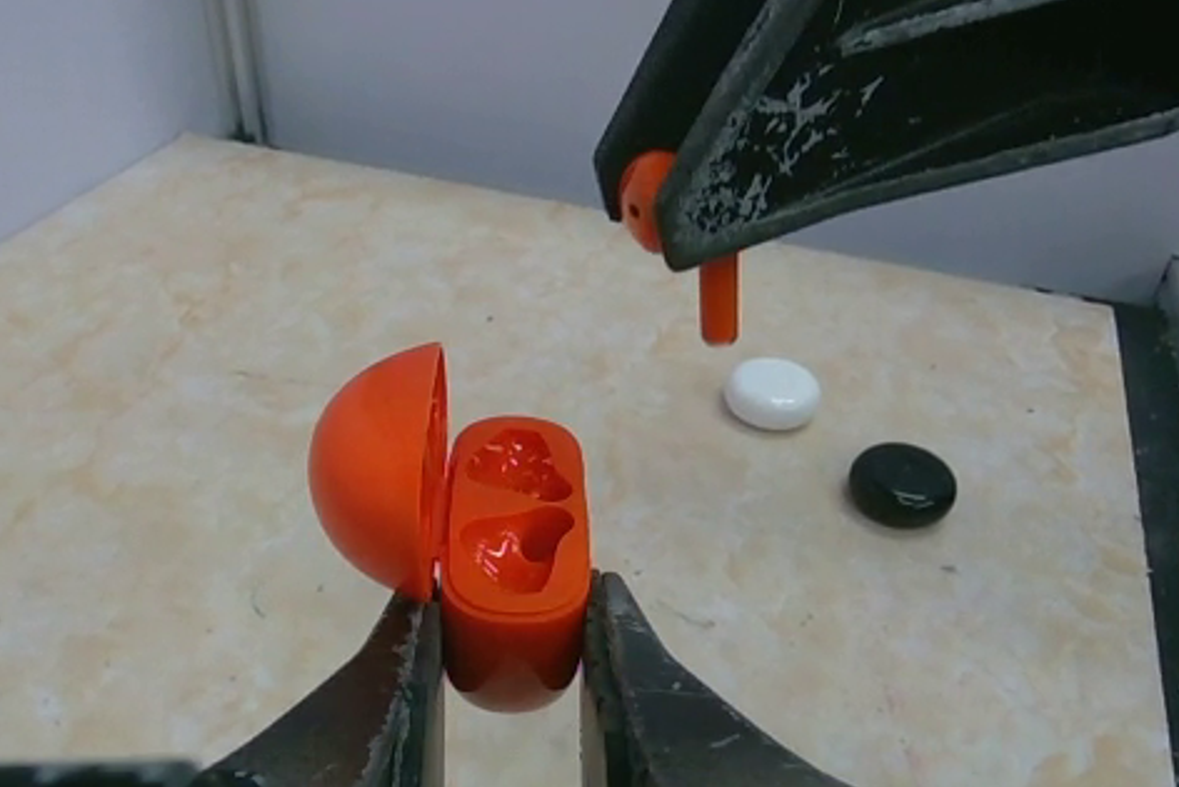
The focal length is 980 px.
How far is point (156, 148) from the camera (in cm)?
77.7
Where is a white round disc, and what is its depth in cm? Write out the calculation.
Position in the image: (770, 395)
Endpoints: (725, 388), (817, 399)
Apparent size = sqrt((817 - 725)^2 + (399 - 388)^2) = 93 px
Real size ≈ 4.7 cm
Distance from the camera = focal length * real size / apparent size = 980 * 4.7 / 93 = 49.5 cm
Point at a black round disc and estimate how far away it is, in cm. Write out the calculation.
Position in the image: (897, 483)
Endpoints: (850, 485), (955, 485)
Apparent size = 955 - 850 = 105 px
Real size ≈ 4.7 cm
Distance from the camera = focal length * real size / apparent size = 980 * 4.7 / 105 = 43.9 cm
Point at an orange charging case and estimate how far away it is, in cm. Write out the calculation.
Position in the image: (493, 510)
Endpoints: (357, 378), (580, 637)
Apparent size = sqrt((580 - 357)^2 + (637 - 378)^2) = 342 px
Real size ≈ 4.6 cm
Distance from the camera = focal length * real size / apparent size = 980 * 4.6 / 342 = 13.2 cm
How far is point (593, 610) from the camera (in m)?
0.13
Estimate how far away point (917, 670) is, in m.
0.39
